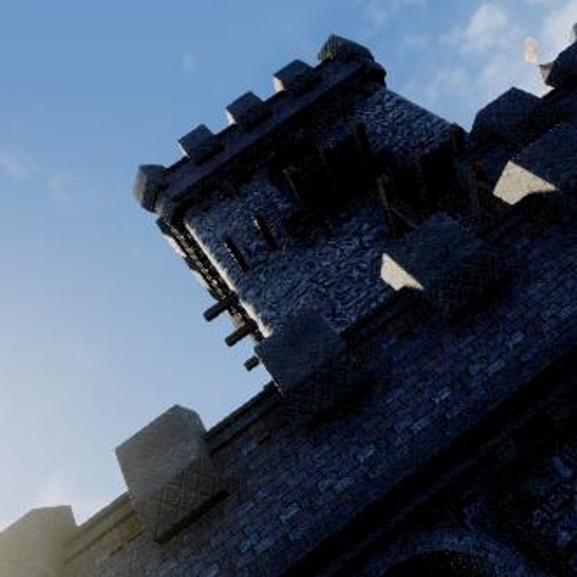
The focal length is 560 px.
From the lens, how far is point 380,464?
8.59m

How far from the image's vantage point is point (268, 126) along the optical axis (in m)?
23.0

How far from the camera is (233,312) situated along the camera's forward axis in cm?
2777

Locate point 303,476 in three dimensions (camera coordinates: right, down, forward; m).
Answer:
(0.23, 2.99, 8.89)

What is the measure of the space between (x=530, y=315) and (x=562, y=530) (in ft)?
10.6

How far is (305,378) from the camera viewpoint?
9.35m

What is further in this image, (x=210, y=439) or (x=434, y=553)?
(x=210, y=439)

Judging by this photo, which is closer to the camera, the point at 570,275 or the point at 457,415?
the point at 457,415

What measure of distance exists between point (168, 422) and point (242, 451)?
55.0 inches

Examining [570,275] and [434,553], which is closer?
[434,553]

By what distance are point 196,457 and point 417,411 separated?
3.64 metres

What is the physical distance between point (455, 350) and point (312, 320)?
2.48 m

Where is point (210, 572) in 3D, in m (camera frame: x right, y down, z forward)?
(-1.19, 4.32, 8.49)

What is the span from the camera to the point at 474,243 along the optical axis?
32.0 feet

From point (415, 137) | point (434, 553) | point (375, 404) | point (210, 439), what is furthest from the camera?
point (415, 137)

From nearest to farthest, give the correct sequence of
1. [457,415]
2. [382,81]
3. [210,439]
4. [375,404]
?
[457,415] → [375,404] → [210,439] → [382,81]

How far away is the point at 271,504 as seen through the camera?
8.79m

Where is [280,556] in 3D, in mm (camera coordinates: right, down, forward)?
(-124, 3973, 8280)

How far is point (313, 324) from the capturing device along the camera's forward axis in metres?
9.93

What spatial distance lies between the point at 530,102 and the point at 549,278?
26.1 feet

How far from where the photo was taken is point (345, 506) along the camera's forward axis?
331 inches

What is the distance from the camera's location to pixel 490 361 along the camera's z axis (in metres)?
8.97

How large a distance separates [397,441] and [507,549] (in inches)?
80.7
